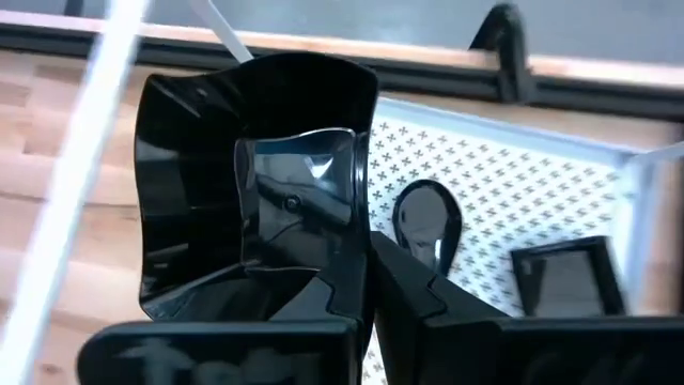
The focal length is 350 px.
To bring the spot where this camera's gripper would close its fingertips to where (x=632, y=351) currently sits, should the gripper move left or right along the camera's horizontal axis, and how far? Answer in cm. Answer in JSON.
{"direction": "right", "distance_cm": 2.0}

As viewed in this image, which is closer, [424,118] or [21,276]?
[424,118]

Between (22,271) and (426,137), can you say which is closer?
(426,137)

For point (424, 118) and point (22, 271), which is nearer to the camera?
point (424, 118)

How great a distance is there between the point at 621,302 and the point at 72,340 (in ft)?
1.415

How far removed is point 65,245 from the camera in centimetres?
14.1

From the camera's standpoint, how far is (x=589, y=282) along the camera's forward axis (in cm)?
24.1

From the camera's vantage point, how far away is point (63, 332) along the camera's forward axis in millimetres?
301

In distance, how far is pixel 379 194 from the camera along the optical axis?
0.926ft

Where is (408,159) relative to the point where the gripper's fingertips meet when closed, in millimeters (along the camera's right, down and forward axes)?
(45, -44, 173)

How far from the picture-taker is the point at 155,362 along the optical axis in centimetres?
3.6

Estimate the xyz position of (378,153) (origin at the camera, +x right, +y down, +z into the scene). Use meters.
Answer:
(0.032, -0.031, 0.286)

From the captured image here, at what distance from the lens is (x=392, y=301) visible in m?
0.075

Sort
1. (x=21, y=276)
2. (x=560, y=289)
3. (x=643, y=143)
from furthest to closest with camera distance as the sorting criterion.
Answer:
(x=21, y=276) → (x=643, y=143) → (x=560, y=289)

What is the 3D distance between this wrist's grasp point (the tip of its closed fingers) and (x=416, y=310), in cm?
4.8

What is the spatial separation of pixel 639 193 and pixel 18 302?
1.230 ft

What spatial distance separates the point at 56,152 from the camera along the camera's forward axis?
323 mm

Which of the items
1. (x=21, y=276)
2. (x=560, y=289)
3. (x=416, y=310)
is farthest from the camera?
(x=21, y=276)

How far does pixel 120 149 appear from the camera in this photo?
12.44 inches

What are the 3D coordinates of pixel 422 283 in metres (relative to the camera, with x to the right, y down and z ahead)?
(0.017, 0.019, 0.071)

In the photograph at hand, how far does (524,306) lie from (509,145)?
12.1cm

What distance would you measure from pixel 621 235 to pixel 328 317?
0.291 m

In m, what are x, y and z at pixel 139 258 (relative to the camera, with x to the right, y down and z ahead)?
(-0.174, 0.058, 0.301)

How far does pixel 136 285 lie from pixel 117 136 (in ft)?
0.445

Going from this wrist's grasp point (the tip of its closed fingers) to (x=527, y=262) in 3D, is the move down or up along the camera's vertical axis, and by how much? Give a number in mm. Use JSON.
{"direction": "down", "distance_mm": 33}

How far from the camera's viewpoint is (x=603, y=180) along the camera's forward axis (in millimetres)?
263

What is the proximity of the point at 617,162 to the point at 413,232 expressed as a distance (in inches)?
6.52
